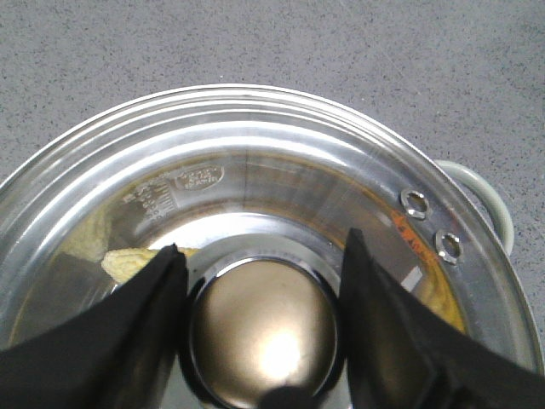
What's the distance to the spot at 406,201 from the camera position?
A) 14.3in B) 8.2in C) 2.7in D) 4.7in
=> B
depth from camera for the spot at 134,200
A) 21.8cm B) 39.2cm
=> A
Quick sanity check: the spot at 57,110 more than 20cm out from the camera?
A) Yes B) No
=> A
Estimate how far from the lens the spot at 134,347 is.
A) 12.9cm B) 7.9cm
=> B
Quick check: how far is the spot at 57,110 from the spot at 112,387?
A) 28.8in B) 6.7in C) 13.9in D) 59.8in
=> C
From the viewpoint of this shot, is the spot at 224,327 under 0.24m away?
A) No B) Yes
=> B
